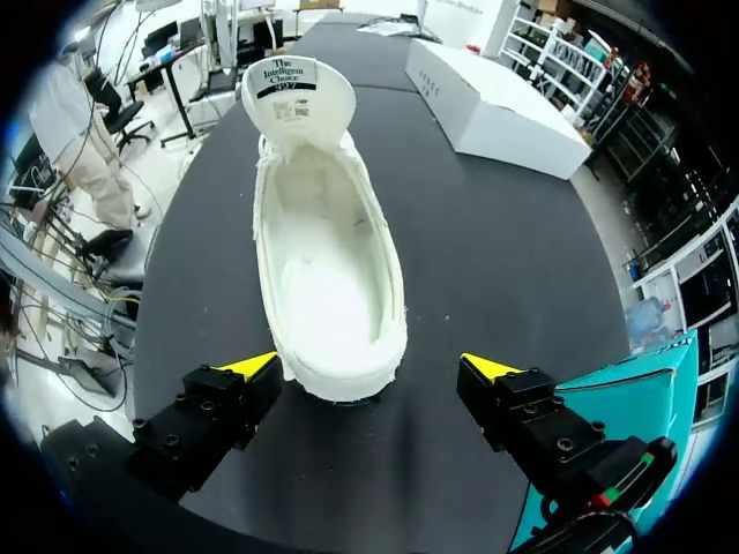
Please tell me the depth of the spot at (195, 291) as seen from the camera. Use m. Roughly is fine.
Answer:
0.19 metres
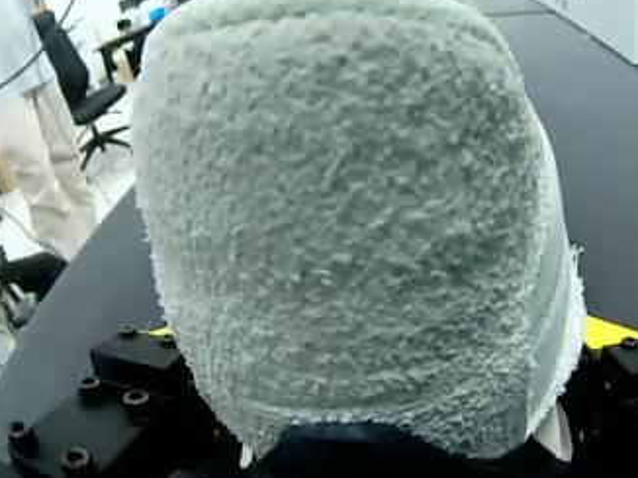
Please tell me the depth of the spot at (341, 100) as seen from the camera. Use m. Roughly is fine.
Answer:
0.04 metres
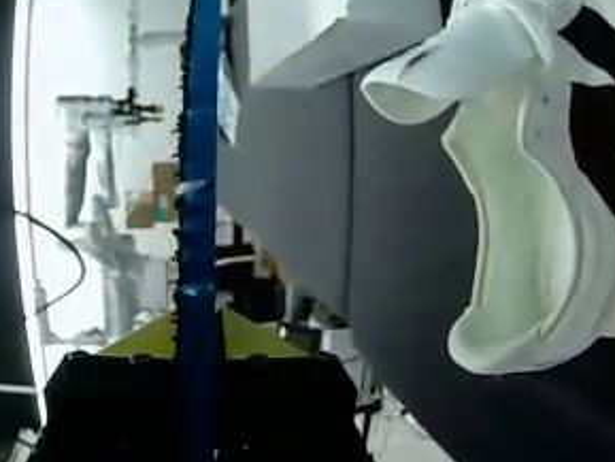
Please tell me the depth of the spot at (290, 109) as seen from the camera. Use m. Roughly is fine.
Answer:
0.84 metres
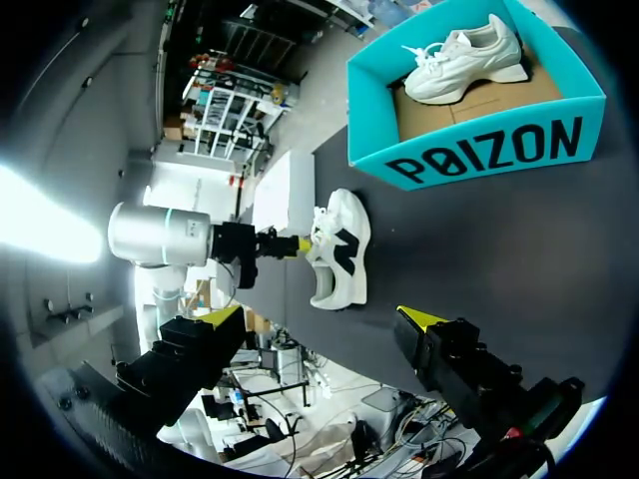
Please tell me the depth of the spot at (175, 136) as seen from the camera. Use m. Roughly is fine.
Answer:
3.68 metres
